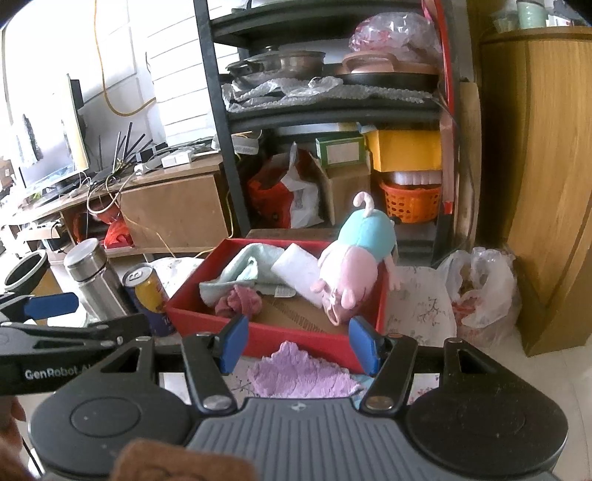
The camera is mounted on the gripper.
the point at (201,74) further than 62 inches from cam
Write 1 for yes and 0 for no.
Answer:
0
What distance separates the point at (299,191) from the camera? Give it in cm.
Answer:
77.9 centimeters
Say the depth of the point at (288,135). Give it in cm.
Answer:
95.8 centimeters
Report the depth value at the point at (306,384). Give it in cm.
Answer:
29.6 centimeters
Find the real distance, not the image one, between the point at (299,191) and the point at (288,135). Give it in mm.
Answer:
320 millimeters
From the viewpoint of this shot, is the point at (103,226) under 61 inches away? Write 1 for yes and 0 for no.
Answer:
1
